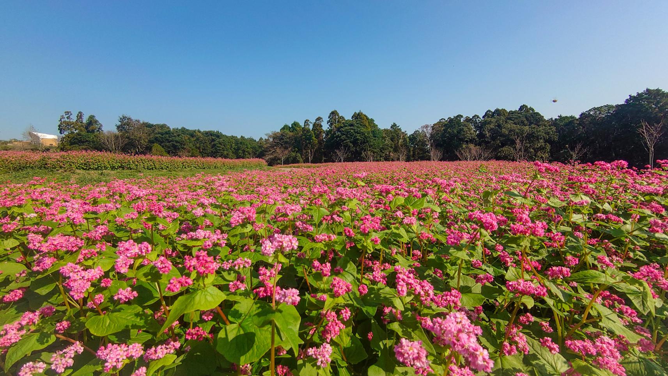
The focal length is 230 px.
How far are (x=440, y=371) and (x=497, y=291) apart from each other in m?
1.10

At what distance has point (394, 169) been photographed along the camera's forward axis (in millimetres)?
18672

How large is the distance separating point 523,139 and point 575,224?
138 ft

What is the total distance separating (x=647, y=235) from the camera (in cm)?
265

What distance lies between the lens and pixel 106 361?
1569mm

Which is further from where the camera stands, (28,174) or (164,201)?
(28,174)

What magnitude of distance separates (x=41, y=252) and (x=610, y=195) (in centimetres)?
843

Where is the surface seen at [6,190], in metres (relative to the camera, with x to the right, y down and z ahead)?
(-7.61, 0.06, 5.34)

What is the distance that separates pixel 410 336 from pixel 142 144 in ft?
255

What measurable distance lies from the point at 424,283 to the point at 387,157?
5214cm

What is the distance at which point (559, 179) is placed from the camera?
23.5ft

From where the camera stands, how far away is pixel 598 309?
6.00 feet

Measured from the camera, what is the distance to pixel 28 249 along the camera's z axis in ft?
9.66

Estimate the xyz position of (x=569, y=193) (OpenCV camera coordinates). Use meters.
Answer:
(4.38, 0.11, 4.28)

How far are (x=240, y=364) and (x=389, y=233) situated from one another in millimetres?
2148

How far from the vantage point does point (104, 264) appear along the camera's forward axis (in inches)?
77.9

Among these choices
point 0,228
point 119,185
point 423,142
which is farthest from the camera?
point 423,142

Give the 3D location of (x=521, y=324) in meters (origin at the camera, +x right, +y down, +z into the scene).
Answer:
(1.81, 1.32, 2.22)

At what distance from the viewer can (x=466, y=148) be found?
40750 mm

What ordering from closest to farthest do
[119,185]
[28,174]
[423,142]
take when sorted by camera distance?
[119,185]
[28,174]
[423,142]

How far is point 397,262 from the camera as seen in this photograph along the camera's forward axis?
2.72m

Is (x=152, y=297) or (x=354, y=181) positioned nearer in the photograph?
(x=152, y=297)

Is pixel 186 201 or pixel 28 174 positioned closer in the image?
pixel 186 201
